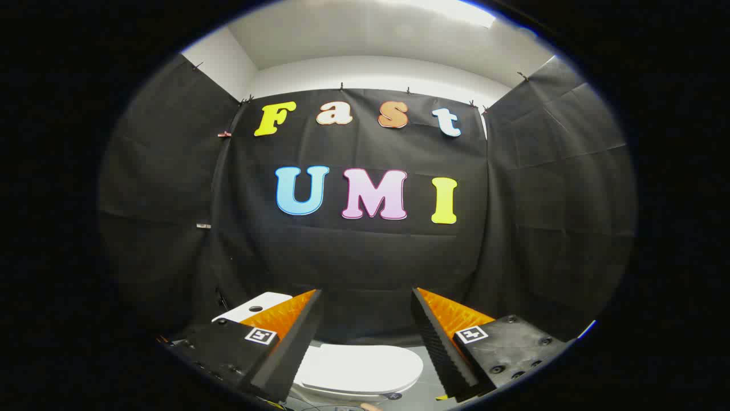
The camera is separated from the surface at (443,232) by 102.2 centimetres.
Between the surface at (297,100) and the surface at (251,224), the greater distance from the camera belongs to the surface at (297,100).
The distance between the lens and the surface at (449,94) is 134.3 centimetres.
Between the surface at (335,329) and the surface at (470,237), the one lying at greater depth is the surface at (470,237).
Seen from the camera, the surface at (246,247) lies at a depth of 93.5 centimetres.
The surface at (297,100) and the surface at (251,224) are 115.1 centimetres apart.
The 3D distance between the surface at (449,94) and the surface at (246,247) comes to 221.7 centimetres.
